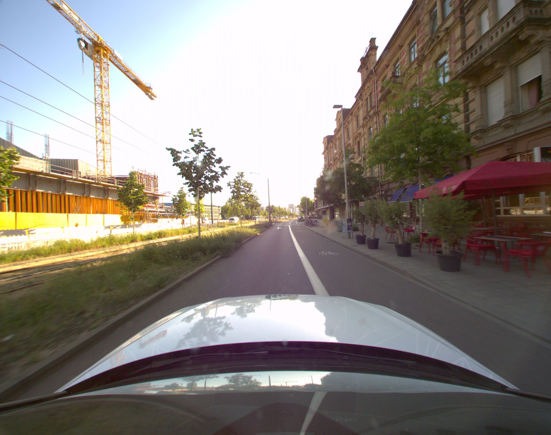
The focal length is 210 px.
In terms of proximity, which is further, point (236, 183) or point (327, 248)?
point (236, 183)

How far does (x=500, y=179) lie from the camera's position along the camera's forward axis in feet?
15.6

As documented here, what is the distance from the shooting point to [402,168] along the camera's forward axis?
910 cm

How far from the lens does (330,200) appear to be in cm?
2691

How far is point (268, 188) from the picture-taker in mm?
43082

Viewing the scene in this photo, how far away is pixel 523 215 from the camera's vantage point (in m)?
9.27

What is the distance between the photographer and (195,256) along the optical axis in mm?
7567

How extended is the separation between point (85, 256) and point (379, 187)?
24.5m

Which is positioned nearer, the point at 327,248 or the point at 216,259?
the point at 216,259

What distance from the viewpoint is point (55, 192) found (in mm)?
25969

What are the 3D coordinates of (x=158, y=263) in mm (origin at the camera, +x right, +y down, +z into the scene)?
(-4005, 1531, 6813)

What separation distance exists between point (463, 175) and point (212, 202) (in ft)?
139

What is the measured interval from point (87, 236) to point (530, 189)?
2414 centimetres

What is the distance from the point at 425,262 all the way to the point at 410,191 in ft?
43.4

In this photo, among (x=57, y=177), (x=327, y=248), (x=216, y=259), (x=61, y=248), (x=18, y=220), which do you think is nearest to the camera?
(x=216, y=259)

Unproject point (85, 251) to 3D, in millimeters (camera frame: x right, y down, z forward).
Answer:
(-11512, 2059, 12243)

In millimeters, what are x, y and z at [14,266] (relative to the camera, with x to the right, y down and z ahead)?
(-10708, 2020, 8352)

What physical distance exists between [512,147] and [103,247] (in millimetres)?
23723

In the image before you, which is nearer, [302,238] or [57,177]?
[302,238]

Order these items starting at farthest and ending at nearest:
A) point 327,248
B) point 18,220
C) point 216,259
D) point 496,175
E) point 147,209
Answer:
point 147,209
point 18,220
point 327,248
point 216,259
point 496,175

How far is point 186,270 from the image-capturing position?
18.3 feet

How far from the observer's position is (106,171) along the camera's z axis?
5094 cm

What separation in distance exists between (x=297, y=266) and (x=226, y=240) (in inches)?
196
